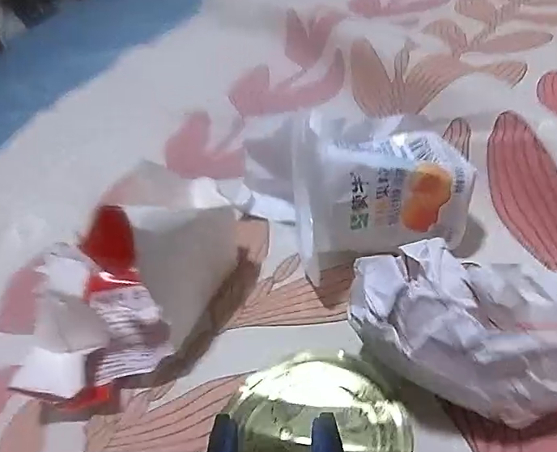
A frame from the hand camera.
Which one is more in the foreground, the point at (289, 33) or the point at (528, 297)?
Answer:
Closer: the point at (528, 297)
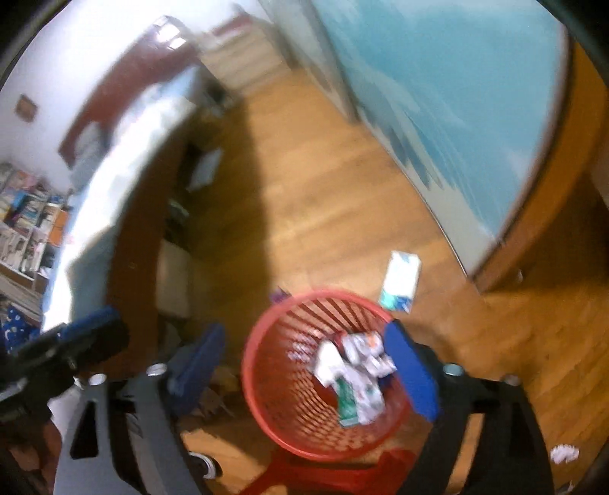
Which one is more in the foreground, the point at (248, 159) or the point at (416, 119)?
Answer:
Closer: the point at (416, 119)
